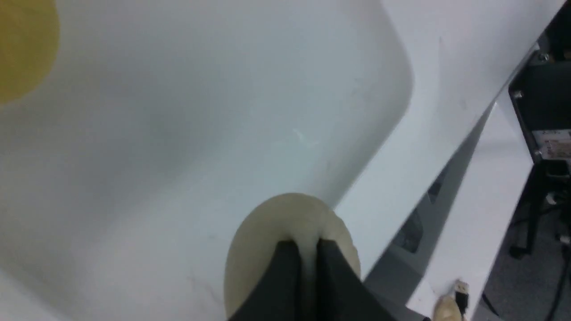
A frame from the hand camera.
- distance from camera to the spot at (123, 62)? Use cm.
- The depth of the spot at (123, 62) is 17.0 cm.
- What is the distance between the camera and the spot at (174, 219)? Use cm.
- The image puts the spot at (174, 219) at a depth of 18.7 cm.
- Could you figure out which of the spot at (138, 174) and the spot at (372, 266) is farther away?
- Of the spot at (138, 174) and the spot at (372, 266), the more distant from the viewpoint is the spot at (372, 266).
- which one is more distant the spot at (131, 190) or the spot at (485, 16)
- Of the spot at (131, 190) and the spot at (485, 16), the camera is farther from the spot at (485, 16).
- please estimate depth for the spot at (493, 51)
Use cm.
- The spot at (493, 51) has a depth from the camera of 35.4 cm.
